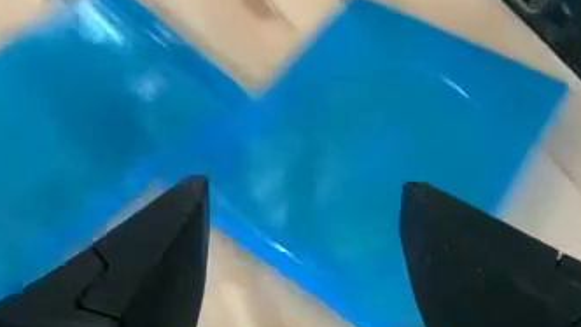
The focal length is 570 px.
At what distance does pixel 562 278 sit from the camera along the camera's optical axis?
7.0cm

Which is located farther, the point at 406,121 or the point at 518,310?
the point at 406,121

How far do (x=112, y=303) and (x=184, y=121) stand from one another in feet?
0.855

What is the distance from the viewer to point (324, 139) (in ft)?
0.994

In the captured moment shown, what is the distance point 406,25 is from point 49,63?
222 millimetres

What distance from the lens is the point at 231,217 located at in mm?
282

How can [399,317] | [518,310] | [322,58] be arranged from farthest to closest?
[322,58] > [399,317] > [518,310]

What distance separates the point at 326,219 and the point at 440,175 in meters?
0.061

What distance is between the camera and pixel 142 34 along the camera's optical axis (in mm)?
354

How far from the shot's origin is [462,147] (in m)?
0.295

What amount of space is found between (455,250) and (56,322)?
0.055m

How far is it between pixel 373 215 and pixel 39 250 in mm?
164

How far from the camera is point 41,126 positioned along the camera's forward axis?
316 millimetres

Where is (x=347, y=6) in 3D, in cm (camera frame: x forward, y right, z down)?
(35.5, 3.6, -10.1)

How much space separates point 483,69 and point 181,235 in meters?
0.277

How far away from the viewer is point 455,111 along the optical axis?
0.307 m

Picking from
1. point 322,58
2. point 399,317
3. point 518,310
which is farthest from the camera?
point 322,58

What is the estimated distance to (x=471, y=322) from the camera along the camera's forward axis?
8.2 centimetres

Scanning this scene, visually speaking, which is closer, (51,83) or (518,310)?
(518,310)

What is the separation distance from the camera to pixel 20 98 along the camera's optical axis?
32.7cm

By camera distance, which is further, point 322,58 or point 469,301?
point 322,58

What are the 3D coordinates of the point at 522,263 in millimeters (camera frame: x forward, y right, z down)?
(74, 29, 12)

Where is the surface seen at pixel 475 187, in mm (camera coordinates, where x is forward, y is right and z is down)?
(283, 90, 11)
